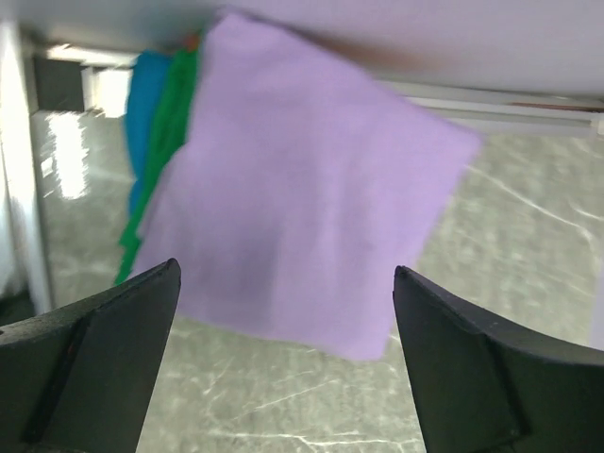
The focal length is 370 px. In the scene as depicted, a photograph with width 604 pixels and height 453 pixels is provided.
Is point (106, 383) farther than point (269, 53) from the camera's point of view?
No

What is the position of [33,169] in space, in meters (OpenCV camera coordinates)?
(-0.203, -0.045, 0.277)

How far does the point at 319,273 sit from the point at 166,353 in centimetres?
17.4

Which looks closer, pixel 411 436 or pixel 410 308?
pixel 410 308

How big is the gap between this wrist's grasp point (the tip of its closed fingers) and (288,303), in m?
0.131

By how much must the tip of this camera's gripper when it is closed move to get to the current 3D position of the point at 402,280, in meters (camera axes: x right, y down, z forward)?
(0.044, 0.002, -0.012)

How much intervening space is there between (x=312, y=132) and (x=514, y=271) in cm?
38.1

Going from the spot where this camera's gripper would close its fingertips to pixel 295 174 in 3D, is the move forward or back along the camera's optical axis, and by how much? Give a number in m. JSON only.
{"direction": "forward", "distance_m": 0.109}

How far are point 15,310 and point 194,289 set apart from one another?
0.155 metres

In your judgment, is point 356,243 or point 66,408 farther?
point 356,243

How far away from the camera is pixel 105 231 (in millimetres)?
304

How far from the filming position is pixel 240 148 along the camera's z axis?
24.4 centimetres

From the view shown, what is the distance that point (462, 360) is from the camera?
86 millimetres

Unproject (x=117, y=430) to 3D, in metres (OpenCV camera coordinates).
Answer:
(-0.050, 0.055, 0.100)

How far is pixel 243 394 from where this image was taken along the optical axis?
379 millimetres

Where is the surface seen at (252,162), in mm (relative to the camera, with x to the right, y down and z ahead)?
(-32, -44, 248)

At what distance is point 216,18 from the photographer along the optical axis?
235 mm

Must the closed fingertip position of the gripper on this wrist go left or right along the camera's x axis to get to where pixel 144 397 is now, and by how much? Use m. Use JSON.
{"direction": "left", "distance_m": 0.044}

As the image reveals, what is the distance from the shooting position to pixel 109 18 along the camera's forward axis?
0.788 feet

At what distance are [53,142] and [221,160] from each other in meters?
0.145

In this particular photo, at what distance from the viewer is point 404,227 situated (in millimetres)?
309

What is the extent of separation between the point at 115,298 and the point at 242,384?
0.308 meters

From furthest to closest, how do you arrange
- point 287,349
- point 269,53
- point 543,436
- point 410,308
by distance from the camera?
point 287,349
point 269,53
point 410,308
point 543,436

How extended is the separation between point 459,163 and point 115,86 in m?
0.296

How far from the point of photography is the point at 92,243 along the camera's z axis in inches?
11.91

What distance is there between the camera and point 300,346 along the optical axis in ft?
1.285

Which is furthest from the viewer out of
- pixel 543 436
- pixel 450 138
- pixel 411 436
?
pixel 411 436
